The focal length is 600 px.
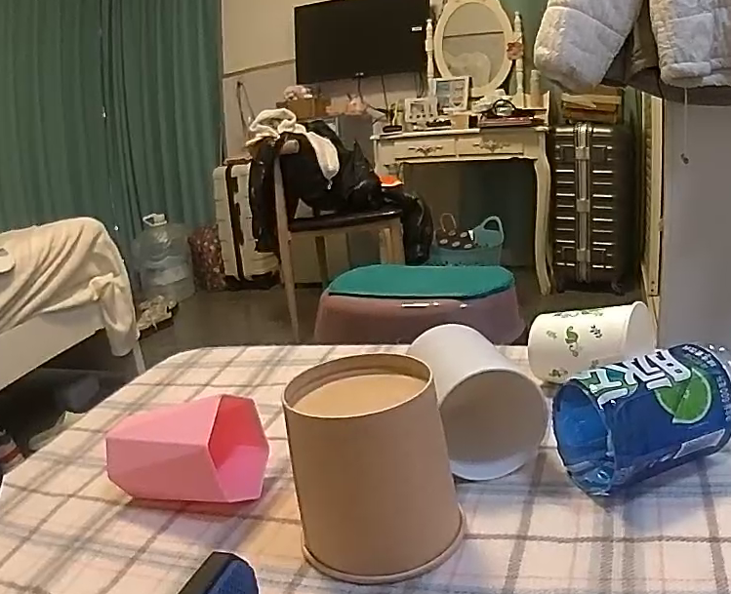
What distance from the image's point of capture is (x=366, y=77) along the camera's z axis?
2.924m

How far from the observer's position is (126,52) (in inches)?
139.67

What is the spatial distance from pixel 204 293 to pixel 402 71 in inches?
59.33

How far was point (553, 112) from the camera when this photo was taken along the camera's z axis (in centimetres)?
242.8

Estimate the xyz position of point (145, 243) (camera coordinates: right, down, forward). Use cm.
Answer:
(-114.8, -30.1, 298.2)

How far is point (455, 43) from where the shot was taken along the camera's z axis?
2.675 meters

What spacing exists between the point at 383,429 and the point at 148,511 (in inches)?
7.73

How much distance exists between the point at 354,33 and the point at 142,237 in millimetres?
1461

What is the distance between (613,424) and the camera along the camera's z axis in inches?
10.94

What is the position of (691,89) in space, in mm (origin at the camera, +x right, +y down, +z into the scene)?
(614, -439, 1022)

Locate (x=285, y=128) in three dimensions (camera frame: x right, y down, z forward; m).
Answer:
(-0.307, -0.608, 2.117)

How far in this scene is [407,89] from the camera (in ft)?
9.380

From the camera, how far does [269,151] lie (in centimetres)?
199.4

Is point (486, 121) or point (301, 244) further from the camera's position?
point (301, 244)

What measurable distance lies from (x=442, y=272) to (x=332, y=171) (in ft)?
3.595

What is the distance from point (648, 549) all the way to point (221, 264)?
3.072 m

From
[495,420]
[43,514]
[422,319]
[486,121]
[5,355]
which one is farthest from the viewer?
[486,121]

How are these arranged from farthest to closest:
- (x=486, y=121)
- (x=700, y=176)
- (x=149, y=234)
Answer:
1. (x=149, y=234)
2. (x=486, y=121)
3. (x=700, y=176)

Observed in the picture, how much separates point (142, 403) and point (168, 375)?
2.59 inches

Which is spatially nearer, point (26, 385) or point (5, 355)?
point (5, 355)

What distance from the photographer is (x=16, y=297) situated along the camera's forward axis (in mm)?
1505

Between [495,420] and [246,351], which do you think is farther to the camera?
[246,351]

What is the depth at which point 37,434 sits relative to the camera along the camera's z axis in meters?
1.683
